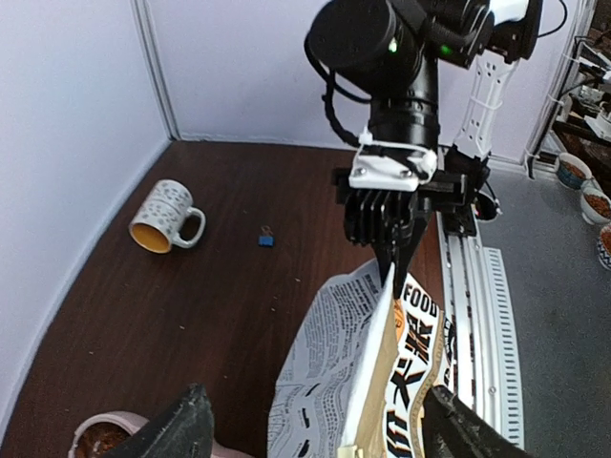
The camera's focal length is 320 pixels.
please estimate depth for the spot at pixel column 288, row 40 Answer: 63.4 cm
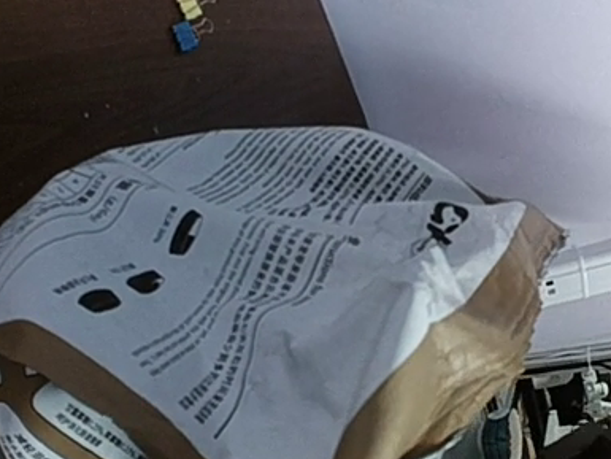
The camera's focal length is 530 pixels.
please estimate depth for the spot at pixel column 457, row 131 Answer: 74.3 cm
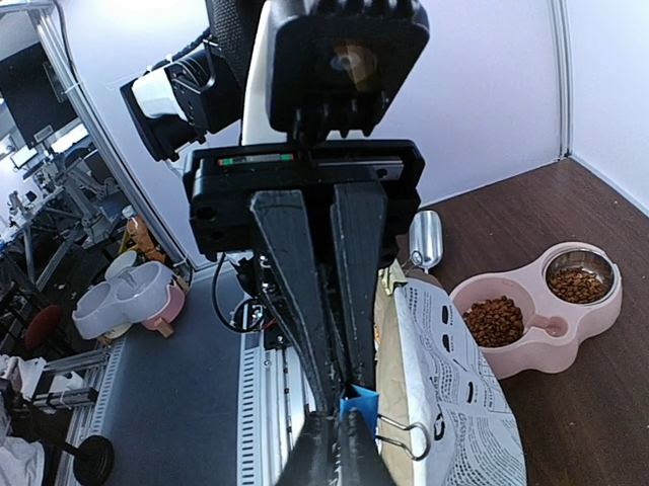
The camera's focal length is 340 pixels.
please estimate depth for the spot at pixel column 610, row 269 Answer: 38.8 cm
